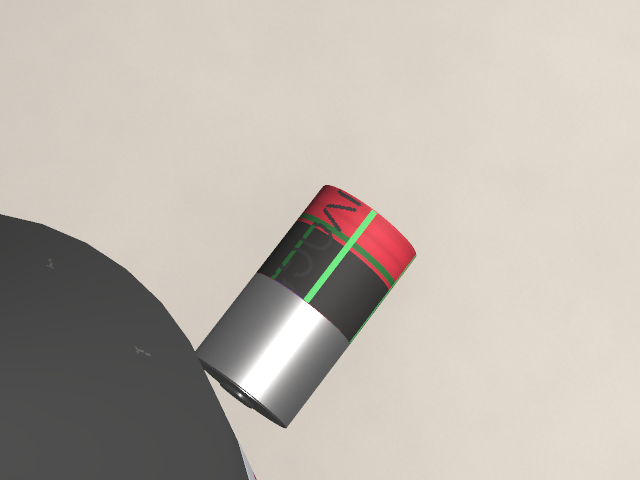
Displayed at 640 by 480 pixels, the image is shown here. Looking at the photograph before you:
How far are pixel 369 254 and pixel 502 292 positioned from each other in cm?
5.0

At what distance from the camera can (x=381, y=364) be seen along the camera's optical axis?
0.509 metres

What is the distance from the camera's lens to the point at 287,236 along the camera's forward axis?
1.618 feet

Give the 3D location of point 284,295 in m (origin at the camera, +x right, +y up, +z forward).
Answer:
(-0.010, -0.015, 0.481)

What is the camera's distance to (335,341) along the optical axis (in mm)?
485

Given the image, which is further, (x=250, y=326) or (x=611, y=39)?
(x=611, y=39)

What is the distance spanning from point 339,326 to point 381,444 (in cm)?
4.2

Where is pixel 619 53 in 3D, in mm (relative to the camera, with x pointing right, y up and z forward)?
(89, 56, 529)

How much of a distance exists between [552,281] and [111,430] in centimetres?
28.6

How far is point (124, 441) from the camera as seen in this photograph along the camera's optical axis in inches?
9.75

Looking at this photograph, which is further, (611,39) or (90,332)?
(611,39)

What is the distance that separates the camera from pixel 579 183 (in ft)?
1.707

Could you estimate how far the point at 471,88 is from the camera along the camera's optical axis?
0.527m

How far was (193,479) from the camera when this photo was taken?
0.261 metres

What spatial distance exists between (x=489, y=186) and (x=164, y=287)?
9.9 centimetres

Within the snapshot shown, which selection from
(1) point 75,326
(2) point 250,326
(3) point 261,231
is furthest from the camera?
(3) point 261,231

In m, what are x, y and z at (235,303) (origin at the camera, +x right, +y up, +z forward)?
(-0.023, -0.017, 0.489)

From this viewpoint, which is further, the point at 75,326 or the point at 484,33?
the point at 484,33

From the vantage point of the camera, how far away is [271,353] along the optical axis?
477 mm

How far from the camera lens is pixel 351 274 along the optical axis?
483mm

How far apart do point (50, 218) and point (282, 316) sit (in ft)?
0.276

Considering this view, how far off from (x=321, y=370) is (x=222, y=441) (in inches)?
8.48

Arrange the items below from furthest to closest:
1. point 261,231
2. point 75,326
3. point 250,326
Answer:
1. point 261,231
2. point 250,326
3. point 75,326
